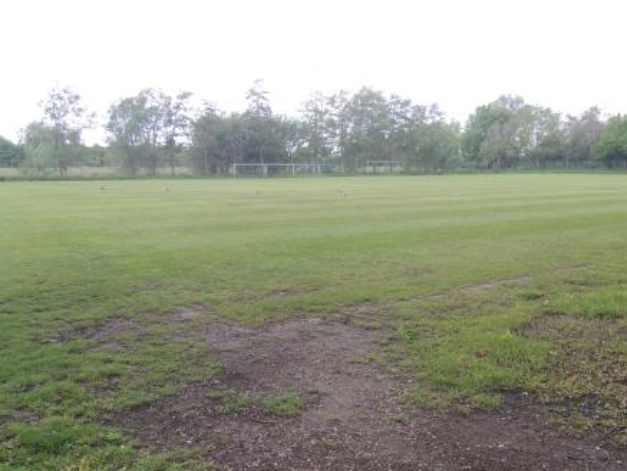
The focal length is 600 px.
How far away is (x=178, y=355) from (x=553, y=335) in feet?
13.7

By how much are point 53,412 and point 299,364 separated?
235 centimetres

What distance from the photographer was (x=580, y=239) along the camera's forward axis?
14.7 meters

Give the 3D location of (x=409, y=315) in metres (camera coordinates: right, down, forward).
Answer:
(1.24, 1.04, 7.80)

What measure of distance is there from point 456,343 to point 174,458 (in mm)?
3563

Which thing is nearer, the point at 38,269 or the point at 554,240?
the point at 38,269

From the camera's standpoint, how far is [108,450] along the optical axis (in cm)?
410

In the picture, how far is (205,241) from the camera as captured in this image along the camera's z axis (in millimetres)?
14429

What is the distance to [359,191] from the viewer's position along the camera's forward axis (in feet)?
122

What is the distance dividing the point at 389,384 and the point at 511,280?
508 cm

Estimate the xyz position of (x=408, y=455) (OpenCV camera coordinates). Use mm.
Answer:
(664, 1546, 4178)

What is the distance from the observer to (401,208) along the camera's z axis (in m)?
23.3

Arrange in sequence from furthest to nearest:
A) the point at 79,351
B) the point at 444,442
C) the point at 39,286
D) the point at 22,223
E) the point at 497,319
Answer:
the point at 22,223, the point at 39,286, the point at 497,319, the point at 79,351, the point at 444,442

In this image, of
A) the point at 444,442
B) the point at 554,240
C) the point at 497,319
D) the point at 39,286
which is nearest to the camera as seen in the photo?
the point at 444,442

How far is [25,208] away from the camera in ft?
81.4

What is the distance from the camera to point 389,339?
22.4 feet

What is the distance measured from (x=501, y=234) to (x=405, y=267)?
17.8 feet

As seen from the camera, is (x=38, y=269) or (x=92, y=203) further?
(x=92, y=203)

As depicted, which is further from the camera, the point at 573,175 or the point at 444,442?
the point at 573,175

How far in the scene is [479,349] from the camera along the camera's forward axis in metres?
6.31

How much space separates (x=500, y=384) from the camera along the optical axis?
542 cm

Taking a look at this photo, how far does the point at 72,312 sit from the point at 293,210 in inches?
604

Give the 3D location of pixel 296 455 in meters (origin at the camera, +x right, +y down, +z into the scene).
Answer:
(-0.12, 1.54, 4.15)
